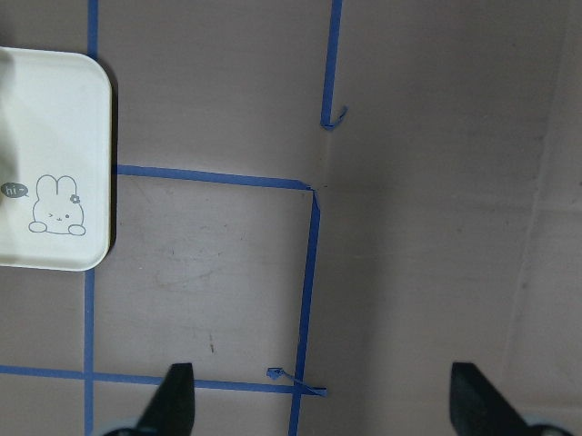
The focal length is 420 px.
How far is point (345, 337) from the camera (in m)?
0.484
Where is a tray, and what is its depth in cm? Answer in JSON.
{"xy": [55, 94], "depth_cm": 42.7}
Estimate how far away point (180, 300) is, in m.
0.470
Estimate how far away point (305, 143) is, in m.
0.444
